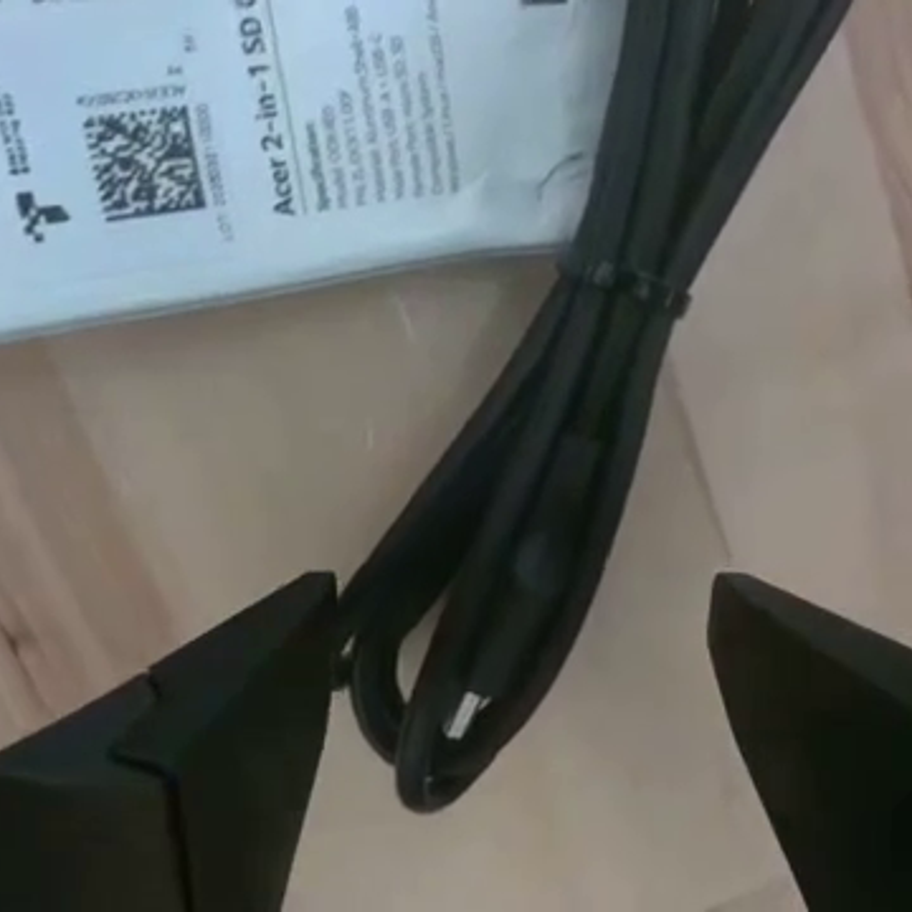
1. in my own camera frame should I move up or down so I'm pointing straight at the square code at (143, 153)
Up.
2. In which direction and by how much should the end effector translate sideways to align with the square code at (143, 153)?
Left: 5.0 cm.
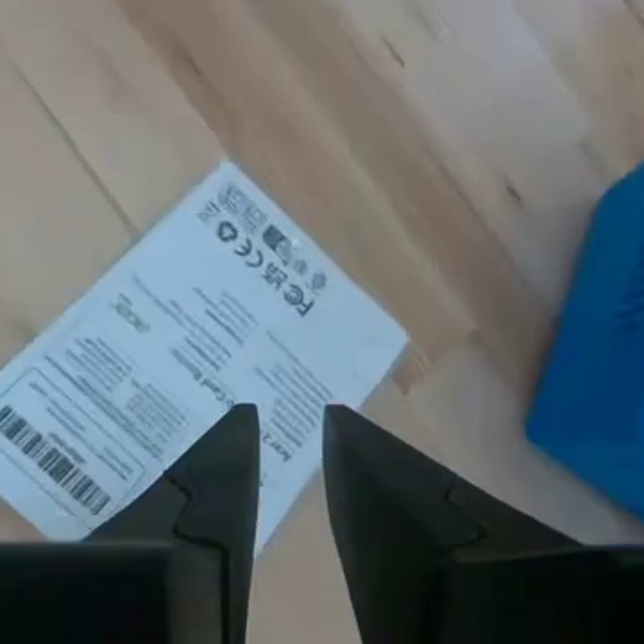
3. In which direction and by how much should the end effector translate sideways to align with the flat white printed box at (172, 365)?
Left: 2.8 cm.
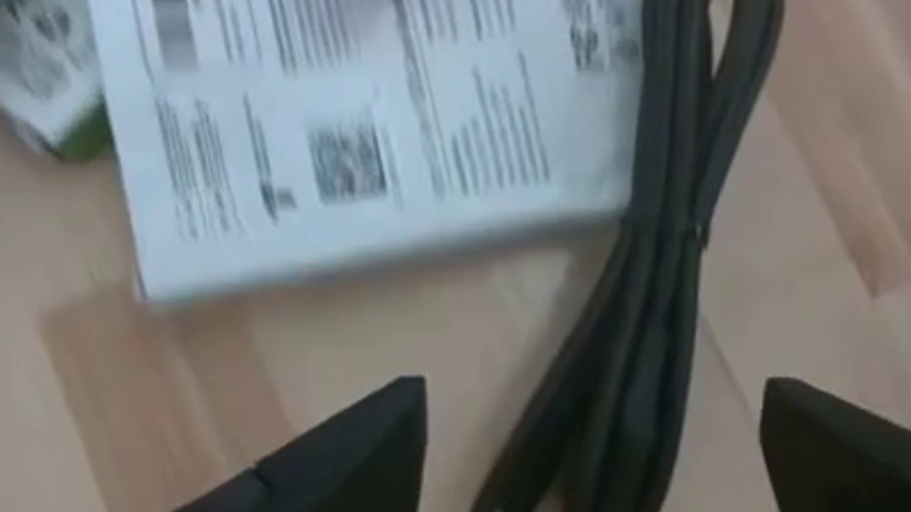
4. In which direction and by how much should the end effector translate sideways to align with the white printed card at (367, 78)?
Left: 4.2 cm.
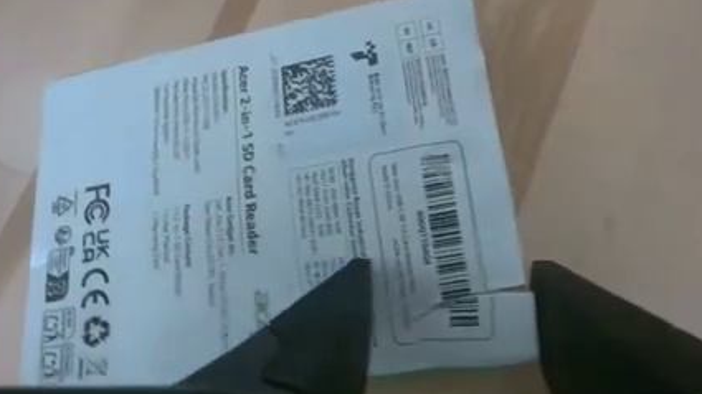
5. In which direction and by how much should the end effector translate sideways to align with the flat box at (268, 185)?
Left: 4.0 cm.
